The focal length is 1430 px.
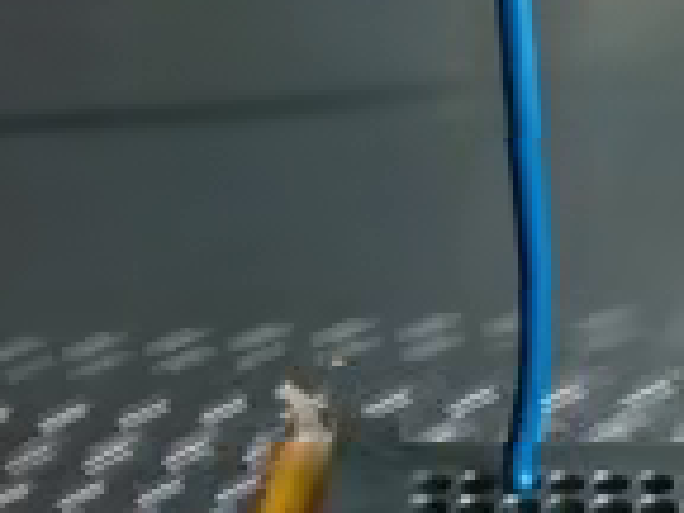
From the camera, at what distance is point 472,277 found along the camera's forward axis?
1.023 feet

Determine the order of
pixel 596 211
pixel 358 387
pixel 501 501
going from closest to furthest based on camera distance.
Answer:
pixel 501 501 < pixel 596 211 < pixel 358 387

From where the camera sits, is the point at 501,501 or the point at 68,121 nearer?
the point at 501,501

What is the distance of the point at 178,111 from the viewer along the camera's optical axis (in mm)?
321

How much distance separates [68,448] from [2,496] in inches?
0.90

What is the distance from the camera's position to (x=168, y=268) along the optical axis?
33.2 cm

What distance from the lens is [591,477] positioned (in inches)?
4.63

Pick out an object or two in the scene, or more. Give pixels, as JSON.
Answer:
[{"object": "blue cable", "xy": [520, 40]}]

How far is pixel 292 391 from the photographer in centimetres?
30.2

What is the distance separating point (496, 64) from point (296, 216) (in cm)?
5.6

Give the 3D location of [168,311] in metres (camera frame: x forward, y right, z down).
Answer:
(0.335, -0.039, 0.013)

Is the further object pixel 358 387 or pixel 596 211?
pixel 358 387

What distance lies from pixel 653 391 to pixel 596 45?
0.077m

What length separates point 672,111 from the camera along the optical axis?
28.9 centimetres

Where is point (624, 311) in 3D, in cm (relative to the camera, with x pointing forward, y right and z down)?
(30.4, 6.1, 1.2)

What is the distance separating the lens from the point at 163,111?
0.322 m

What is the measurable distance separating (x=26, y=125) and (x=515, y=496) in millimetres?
236

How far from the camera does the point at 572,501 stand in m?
0.115
